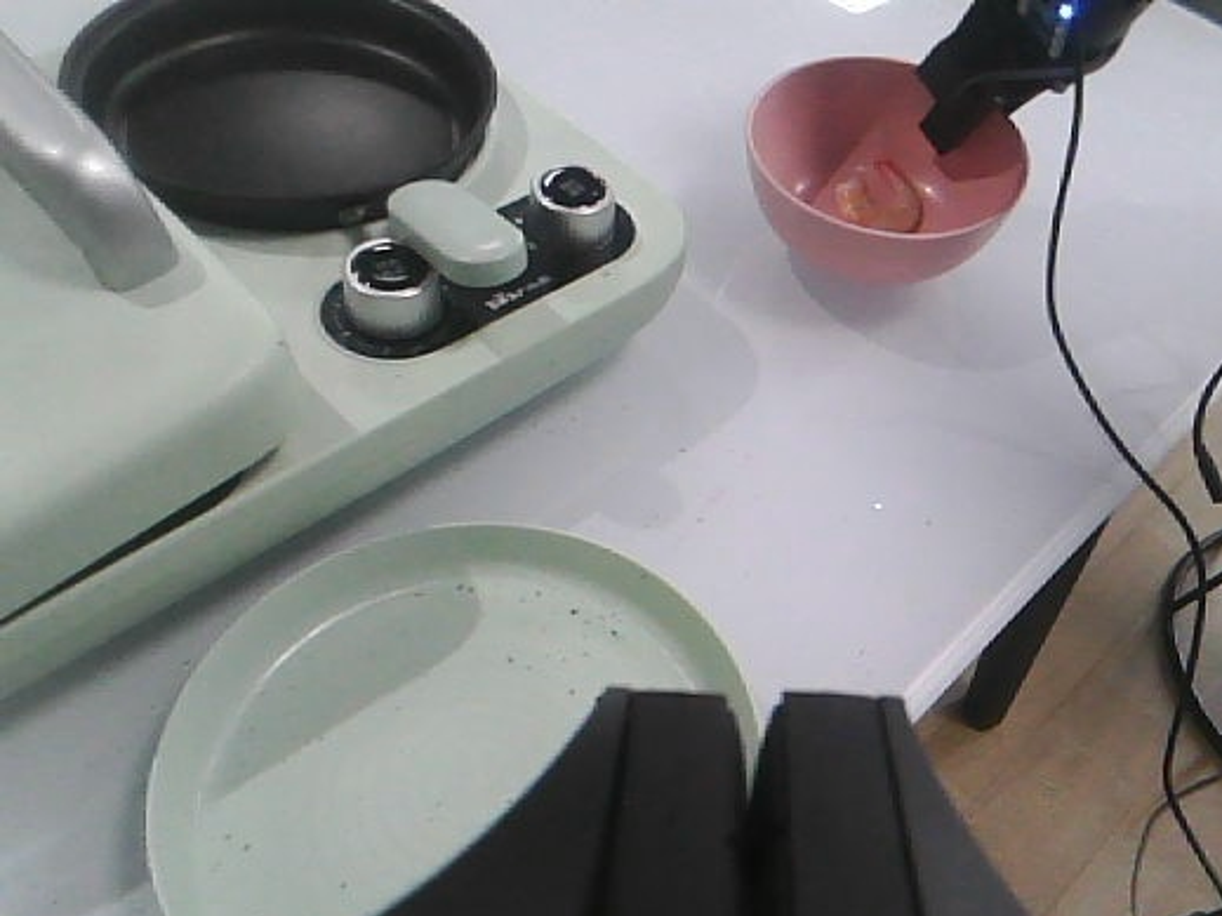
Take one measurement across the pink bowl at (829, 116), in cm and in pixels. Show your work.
Real size ≈ 12.5 cm
Opposite edges: (754, 104), (990, 236)
Size in the image = √((990 - 754)² + (236 - 104)²) = 270 px
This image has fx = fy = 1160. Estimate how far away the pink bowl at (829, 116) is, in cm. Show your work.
Distance = focal length · real size / size in the image = 1160 · 12.5 / 270 = 53.7 cm
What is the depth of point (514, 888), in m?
0.08
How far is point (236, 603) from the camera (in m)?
0.41
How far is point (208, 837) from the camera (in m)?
0.35
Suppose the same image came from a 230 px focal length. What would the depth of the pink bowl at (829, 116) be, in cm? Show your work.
Distance = focal length · real size / size in the image = 230 · 12.5 / 270 = 10.6 cm
